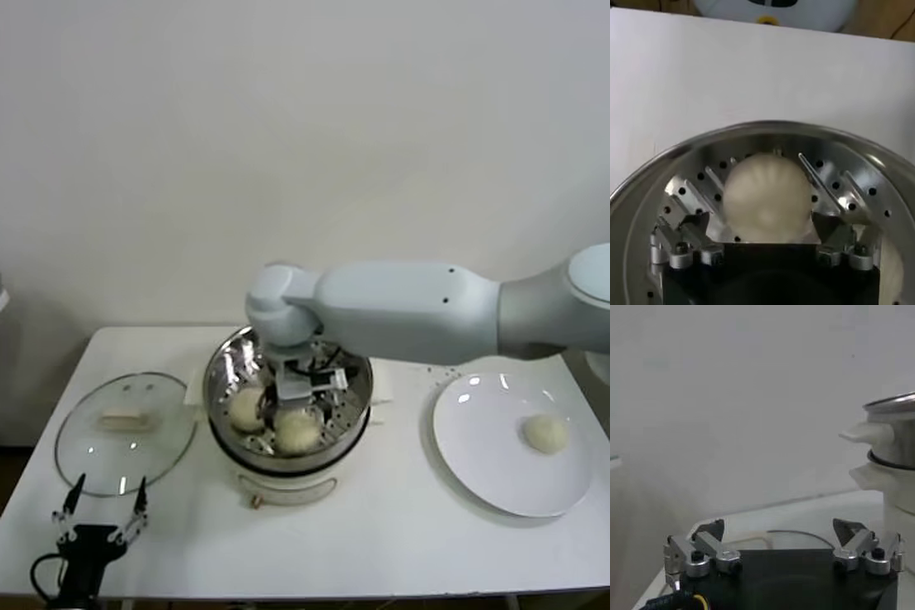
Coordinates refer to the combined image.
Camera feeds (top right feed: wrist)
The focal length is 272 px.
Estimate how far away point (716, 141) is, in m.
0.242
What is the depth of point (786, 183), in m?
0.211
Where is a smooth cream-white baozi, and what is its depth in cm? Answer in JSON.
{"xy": [766, 199], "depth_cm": 20.6}
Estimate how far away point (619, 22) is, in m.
0.382
